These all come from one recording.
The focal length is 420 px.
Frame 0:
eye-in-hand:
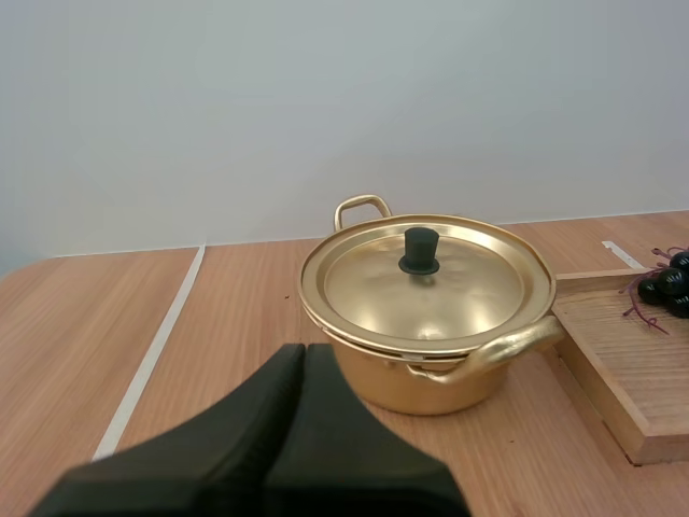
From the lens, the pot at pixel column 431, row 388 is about 24.5 cm away.
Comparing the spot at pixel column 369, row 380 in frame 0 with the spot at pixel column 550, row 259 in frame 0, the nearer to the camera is the spot at pixel column 369, row 380 in frame 0.
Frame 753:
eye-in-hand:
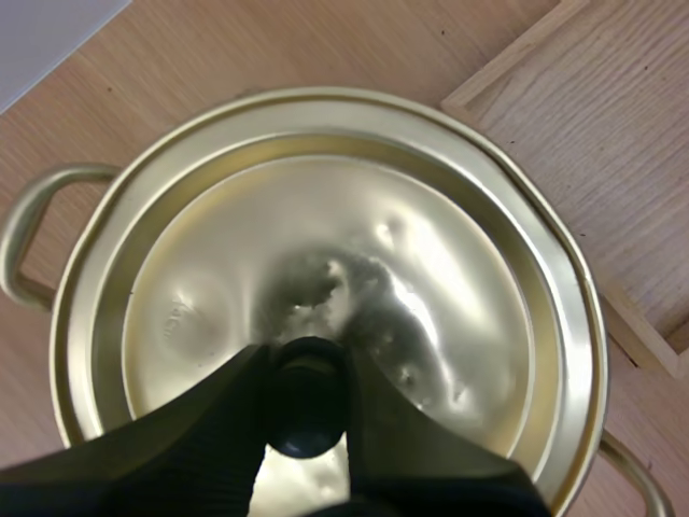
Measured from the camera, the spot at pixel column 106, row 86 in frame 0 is 40.1 cm away.
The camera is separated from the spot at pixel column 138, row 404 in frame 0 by 29.5 cm.
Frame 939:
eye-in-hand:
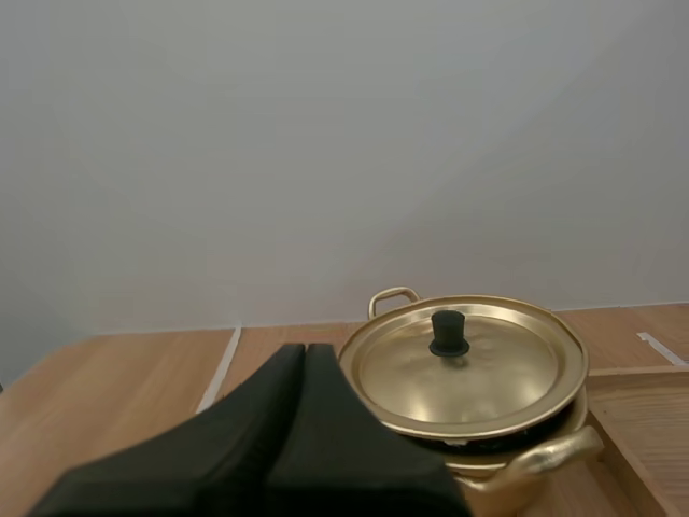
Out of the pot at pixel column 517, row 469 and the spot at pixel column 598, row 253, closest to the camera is the pot at pixel column 517, row 469.
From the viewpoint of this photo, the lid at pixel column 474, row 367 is 27.4 cm away.
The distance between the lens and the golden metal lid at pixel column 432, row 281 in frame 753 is 13.2 cm.
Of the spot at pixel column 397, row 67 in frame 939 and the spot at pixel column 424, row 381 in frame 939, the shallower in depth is the spot at pixel column 424, row 381 in frame 939.
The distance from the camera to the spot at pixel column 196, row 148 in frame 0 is 43.8 cm.
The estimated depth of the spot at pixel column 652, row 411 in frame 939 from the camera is 32.7 cm.
